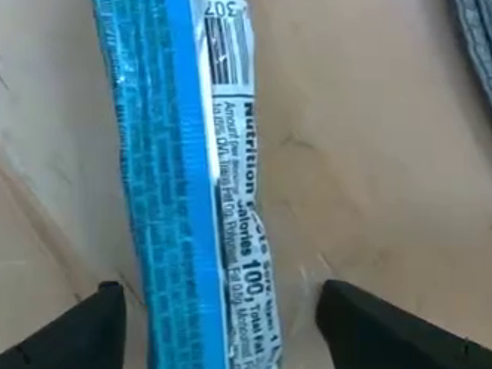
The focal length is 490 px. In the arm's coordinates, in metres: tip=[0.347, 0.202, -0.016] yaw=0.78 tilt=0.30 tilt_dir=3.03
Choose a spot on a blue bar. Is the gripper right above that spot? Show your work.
Blue bar: pixel (186, 197)
Going straight down, the gripper lands at: (240, 309)
Offset right in the image ≈ -0.006 m
Offset up in the image ≈ 0.027 m
Image right, in the arm's axes = (cos(yaw), sin(yaw)) = (cos(0.78), sin(0.78)) = (0.711, 0.703)
Image up, in the arm's axes = (-sin(yaw), cos(yaw)) = (-0.703, 0.711)
Move = offset right × image right + offset up × image up = -0.006 × (0.711, 0.703) + 0.027 × (-0.703, 0.711) = (-0.023, 0.015) m
Goal = tip + move = (0.347, 0.202) + (-0.023, 0.015) = (0.324, 0.217) m
Distance to move = √((-0.023)² + 0.015²) = 0.027 m
Lined up (within 0.02 m)? 0.027 ≥ 0.02, so no
